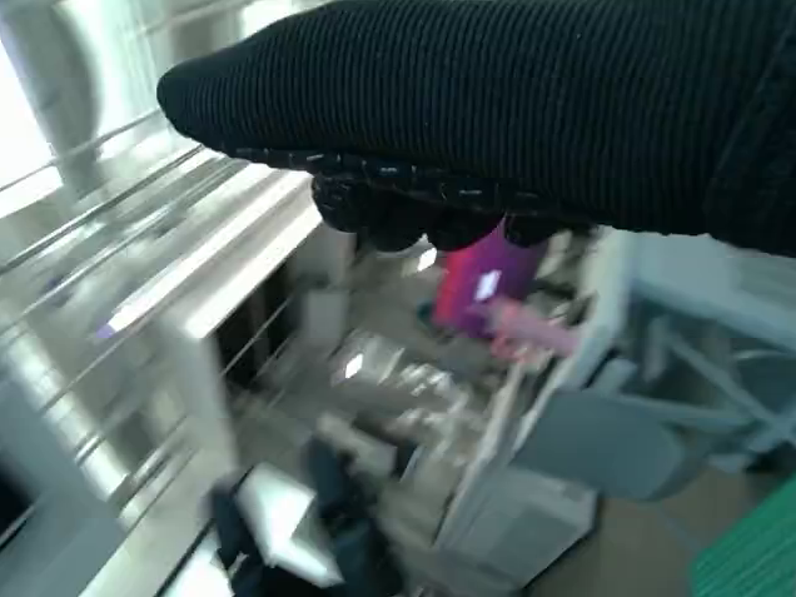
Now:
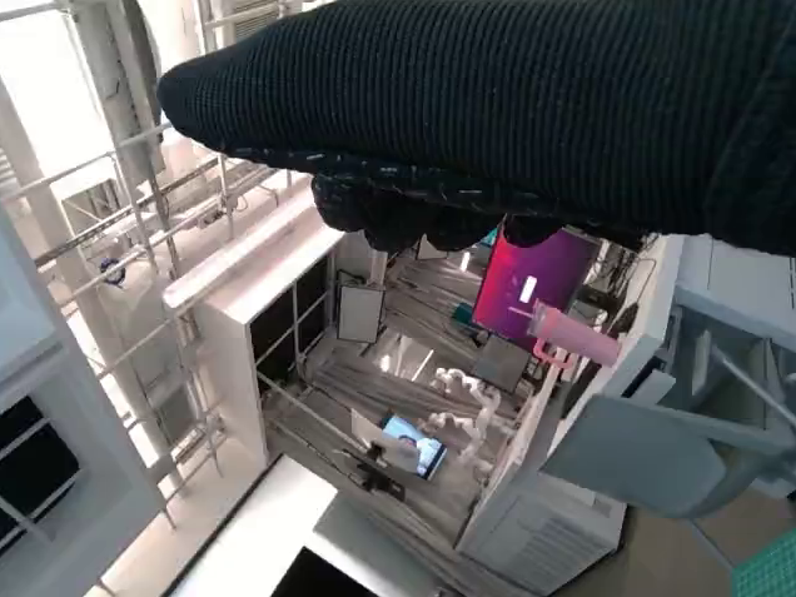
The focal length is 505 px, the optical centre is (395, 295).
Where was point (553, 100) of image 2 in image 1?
on the gripper
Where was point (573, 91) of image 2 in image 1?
on the gripper
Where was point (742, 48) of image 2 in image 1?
on the gripper
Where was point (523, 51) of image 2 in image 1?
on the gripper
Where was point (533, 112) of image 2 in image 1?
on the gripper
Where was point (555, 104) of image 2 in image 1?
on the gripper
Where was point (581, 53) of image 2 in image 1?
on the gripper
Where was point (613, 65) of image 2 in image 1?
on the gripper
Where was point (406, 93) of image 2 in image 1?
on the gripper
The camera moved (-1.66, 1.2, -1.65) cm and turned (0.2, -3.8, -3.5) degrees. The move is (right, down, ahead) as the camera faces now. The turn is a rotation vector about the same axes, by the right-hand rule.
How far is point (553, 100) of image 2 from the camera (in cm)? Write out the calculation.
Match in image 1: it moves with the camera, so can't triangulate
Depth: about 6.2 cm
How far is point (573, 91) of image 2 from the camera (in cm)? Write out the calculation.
Match in image 1: it moves with the camera, so can't triangulate
Depth: about 6.0 cm
